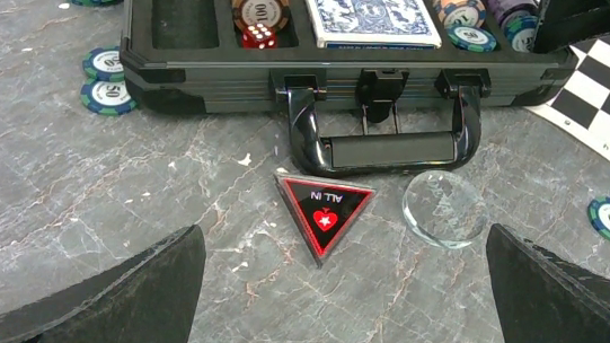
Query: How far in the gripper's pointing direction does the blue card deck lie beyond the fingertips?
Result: 23.1 cm
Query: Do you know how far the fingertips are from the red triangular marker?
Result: 15.6 cm
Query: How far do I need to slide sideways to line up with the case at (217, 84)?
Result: Left: 8.3 cm
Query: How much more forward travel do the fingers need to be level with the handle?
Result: 14.7 cm
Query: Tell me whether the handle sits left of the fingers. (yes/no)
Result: No
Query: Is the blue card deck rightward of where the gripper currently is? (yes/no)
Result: Yes
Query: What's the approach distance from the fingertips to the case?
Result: 16.1 cm
